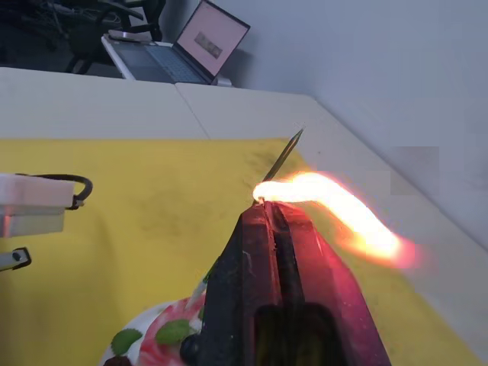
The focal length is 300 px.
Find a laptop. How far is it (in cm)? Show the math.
Pixel: (212, 33)
Edges: (131, 72), (248, 25)
Apparent size = sqrt((248 - 131)**2 + (72 - 25)**2) = 126 px
Physical size ~ 38.7 cm
Distance = focal length * physical size / apparent size = 300 * 38.7 / 126 = 92.1 cm
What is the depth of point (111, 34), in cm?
101.5
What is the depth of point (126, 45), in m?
1.001
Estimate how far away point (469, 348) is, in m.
0.319
